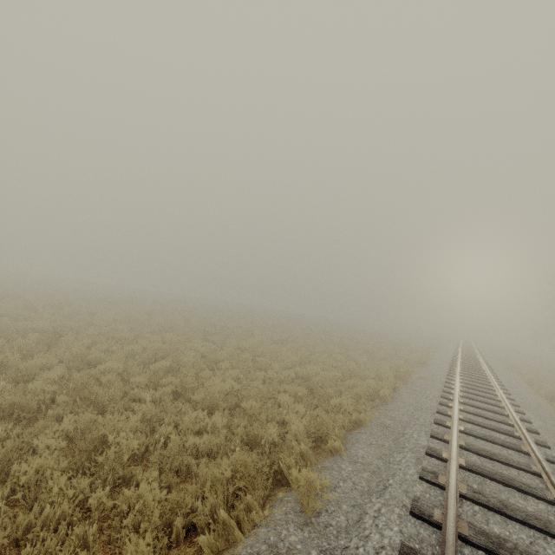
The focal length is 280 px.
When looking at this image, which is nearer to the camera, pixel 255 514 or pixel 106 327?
pixel 255 514

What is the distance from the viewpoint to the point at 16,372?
6.91m

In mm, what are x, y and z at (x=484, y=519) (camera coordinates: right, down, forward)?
(2993, 3495, 4016)

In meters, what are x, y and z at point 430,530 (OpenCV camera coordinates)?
(2.00, 3.31, 3.63)

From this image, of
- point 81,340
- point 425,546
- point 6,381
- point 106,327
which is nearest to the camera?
point 425,546

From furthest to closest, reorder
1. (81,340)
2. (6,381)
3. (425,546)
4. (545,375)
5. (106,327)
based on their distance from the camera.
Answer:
(545,375) → (106,327) → (81,340) → (6,381) → (425,546)

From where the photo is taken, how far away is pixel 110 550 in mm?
3422

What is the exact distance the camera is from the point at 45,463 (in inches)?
154

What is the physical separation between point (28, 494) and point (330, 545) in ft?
14.2

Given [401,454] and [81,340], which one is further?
[81,340]

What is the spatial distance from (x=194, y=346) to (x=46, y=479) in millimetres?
9079

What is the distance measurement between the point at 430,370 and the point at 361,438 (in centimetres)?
1227

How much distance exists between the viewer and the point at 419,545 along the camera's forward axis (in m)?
3.36

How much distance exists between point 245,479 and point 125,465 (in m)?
1.97

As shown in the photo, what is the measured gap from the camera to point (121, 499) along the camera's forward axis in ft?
12.7

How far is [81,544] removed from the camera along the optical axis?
3.28 meters

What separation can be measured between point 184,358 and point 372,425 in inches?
274

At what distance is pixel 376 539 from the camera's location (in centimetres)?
338

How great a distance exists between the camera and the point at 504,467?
18.5 ft

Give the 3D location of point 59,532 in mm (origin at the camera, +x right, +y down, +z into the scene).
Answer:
(-2542, 2977, 3234)

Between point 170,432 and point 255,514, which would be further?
point 170,432

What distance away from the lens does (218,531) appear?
11.5 feet
